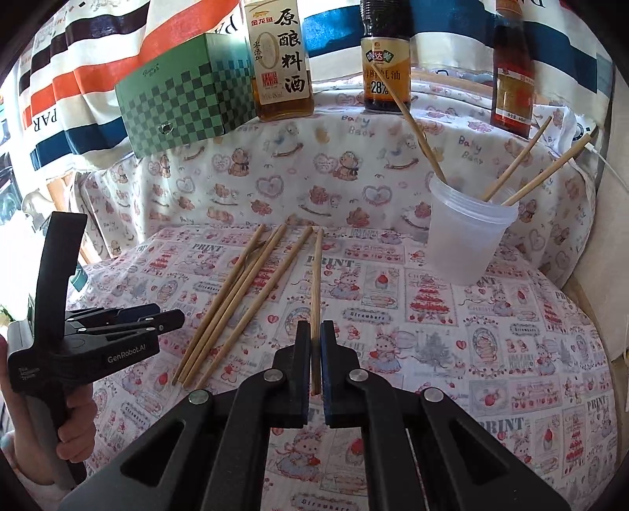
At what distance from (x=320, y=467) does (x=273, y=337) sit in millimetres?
120

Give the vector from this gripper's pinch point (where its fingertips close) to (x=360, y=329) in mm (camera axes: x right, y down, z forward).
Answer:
(39, 20, 74)

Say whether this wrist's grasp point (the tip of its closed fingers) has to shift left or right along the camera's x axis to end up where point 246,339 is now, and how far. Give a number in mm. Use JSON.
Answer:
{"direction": "left", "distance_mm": 62}

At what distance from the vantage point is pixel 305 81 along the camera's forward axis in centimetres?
21.7

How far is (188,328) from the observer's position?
8.47 inches

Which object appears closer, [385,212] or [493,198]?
[493,198]

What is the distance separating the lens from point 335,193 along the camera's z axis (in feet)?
0.939

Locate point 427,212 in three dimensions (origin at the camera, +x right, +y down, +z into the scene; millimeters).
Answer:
(141, -66, 273)

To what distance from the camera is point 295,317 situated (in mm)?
219

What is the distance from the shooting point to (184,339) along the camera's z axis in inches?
8.07

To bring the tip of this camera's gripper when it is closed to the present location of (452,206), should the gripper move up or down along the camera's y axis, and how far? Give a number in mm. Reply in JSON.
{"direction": "up", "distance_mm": 87}

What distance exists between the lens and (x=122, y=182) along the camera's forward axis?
12.69 inches

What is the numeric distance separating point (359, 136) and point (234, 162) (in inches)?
6.07

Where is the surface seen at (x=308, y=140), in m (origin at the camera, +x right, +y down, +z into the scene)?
(-0.007, -0.140, 0.246)

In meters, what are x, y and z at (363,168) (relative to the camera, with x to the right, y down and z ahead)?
(0.055, -0.110, 0.256)

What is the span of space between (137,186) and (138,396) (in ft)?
1.126

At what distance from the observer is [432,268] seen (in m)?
0.250

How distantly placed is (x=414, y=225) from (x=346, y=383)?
0.875 ft

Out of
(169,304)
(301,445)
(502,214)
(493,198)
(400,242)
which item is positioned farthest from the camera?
(400,242)

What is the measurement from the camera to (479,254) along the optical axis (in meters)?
0.195

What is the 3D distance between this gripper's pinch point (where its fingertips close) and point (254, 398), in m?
0.067

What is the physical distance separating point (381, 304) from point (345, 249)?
9.1 centimetres

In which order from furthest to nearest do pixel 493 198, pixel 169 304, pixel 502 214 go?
1. pixel 169 304
2. pixel 493 198
3. pixel 502 214

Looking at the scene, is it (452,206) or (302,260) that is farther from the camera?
(302,260)

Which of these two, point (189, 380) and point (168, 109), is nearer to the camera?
point (189, 380)

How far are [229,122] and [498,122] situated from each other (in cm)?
34.7

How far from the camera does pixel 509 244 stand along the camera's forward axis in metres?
0.269
